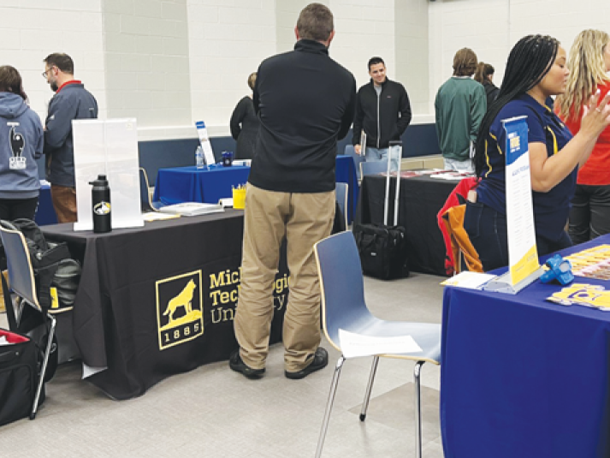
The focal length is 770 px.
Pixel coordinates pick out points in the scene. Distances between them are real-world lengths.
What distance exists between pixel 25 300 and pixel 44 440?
63 centimetres

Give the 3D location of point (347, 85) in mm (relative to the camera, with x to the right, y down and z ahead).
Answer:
(186, -624, 3340)

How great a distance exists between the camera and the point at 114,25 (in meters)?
6.77

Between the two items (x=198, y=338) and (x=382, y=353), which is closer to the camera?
(x=382, y=353)

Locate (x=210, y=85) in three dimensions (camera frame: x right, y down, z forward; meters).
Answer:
(-0.92, -1.40, 7.54)

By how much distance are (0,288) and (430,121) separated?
20.6ft

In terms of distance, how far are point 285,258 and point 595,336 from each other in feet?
7.41

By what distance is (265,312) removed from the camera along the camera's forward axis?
3.33m

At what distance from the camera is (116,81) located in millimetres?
6832

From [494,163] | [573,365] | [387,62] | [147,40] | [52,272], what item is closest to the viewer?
[573,365]

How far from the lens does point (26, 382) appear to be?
2.95 m

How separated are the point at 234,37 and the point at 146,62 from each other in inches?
40.9

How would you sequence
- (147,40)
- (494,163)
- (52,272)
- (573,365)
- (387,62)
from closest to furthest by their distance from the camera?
(573,365)
(494,163)
(52,272)
(147,40)
(387,62)

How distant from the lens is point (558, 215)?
7.63ft

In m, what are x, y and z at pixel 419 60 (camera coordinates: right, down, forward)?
(1.42, -2.09, 9.51)

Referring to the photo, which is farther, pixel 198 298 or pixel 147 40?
pixel 147 40

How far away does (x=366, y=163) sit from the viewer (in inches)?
220

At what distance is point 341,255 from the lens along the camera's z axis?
2.62 metres

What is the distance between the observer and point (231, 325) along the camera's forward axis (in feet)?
11.9

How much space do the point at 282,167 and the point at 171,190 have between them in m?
3.27

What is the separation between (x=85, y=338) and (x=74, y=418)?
31 centimetres

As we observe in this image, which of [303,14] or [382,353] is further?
[303,14]

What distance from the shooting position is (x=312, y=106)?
127 inches
